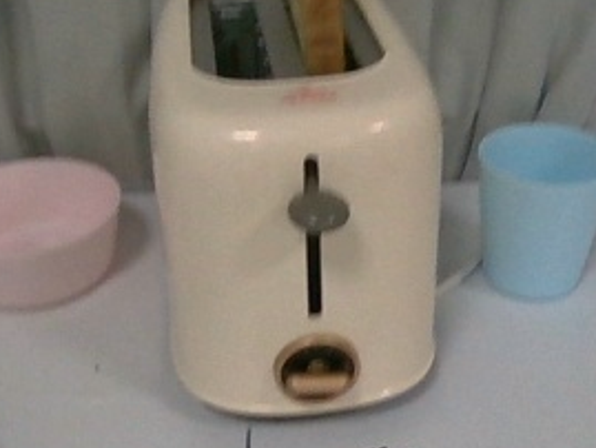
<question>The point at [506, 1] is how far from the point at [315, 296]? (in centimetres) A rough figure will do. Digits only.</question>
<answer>27</answer>
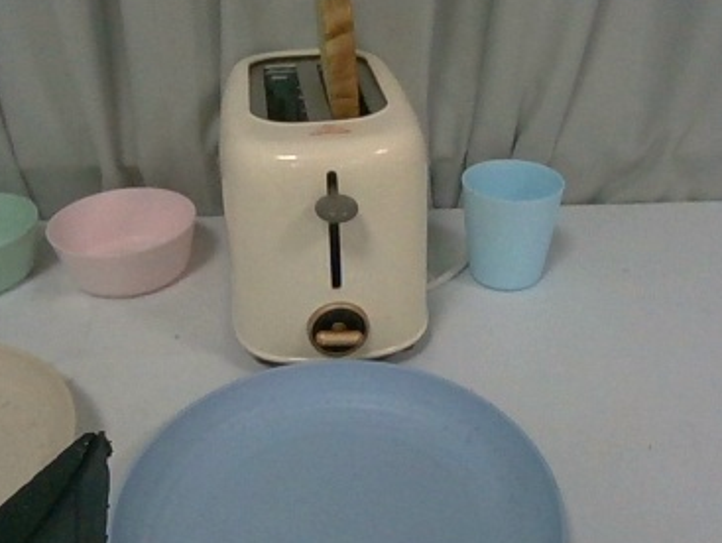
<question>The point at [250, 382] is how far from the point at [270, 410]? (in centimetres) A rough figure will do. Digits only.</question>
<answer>2</answer>
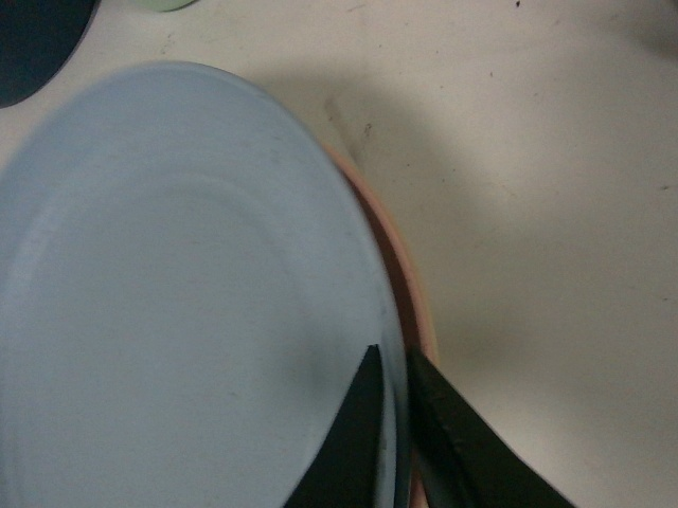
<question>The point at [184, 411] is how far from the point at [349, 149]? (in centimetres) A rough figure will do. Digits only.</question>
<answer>12</answer>
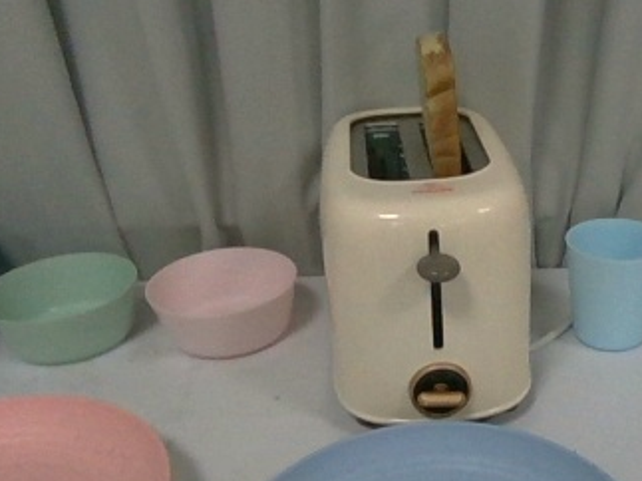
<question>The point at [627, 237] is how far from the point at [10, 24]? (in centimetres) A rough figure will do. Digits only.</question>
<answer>49</answer>
